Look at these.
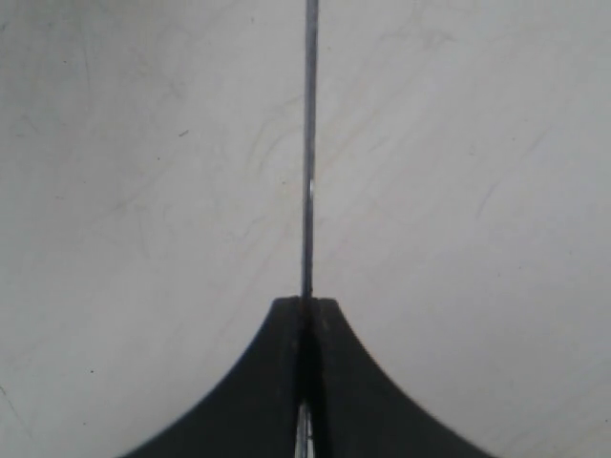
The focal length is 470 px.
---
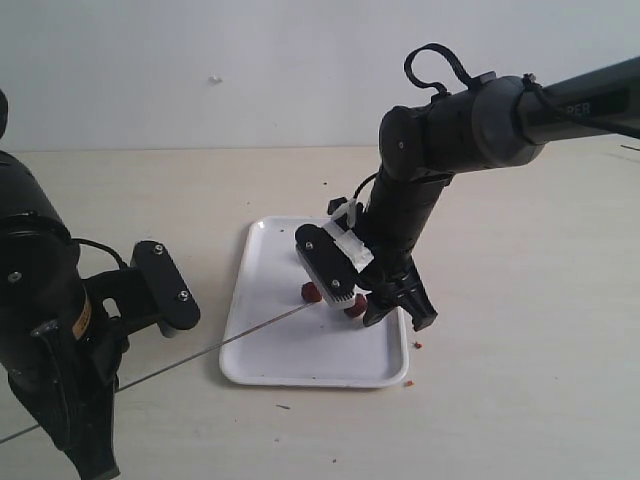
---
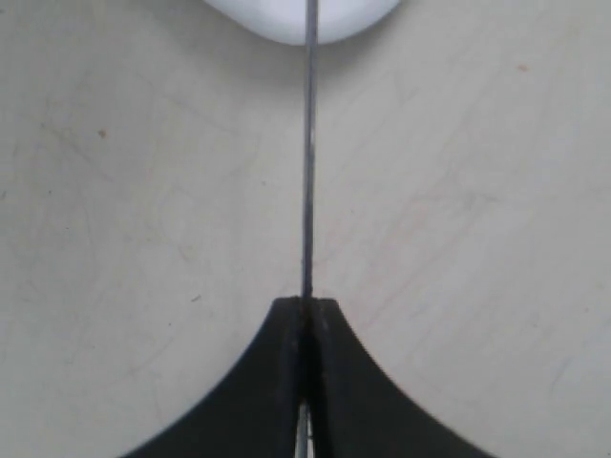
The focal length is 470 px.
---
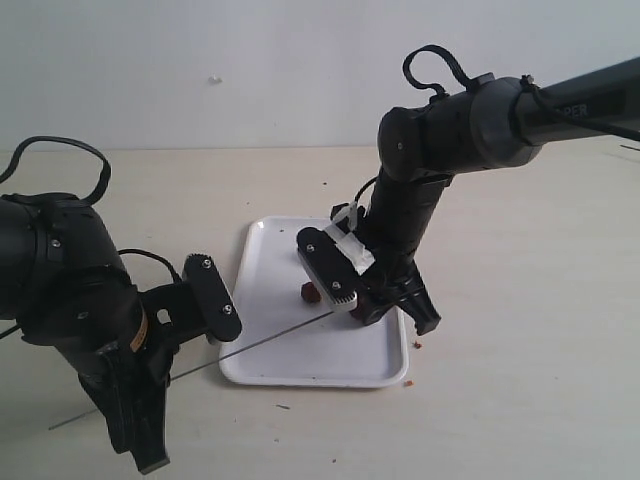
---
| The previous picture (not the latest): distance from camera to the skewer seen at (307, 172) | 141 mm |
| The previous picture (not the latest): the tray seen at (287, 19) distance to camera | 122 mm |
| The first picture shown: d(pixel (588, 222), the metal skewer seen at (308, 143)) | 102 mm |
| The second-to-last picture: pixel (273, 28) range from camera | 123 mm |
